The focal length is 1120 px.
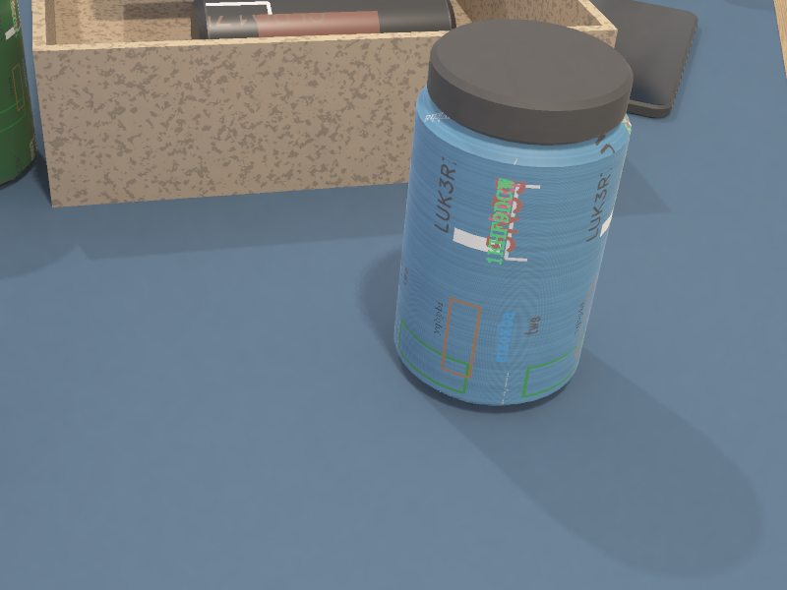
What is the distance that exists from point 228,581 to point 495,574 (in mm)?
83

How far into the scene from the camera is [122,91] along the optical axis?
47.4cm

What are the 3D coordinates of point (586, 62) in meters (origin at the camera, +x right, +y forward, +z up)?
(0.063, 0.364, 0.076)

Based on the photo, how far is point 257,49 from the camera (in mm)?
478

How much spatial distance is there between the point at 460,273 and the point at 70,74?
0.198m

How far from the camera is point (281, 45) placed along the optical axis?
18.89 inches

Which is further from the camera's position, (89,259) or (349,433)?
(89,259)

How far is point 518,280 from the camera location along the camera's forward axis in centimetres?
37.3

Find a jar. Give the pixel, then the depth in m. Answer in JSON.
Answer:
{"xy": [509, 206], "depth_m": 0.356}

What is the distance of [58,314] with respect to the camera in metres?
0.438

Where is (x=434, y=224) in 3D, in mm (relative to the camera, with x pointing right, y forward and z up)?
(14, 375, 24)

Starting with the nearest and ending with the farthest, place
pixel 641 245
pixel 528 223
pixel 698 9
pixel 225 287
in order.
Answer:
pixel 528 223 < pixel 225 287 < pixel 641 245 < pixel 698 9

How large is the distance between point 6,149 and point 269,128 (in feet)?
0.384

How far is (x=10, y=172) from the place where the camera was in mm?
505

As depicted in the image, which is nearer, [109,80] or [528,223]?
[528,223]

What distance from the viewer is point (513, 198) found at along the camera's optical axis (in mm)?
354

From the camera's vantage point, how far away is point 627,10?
2.348ft
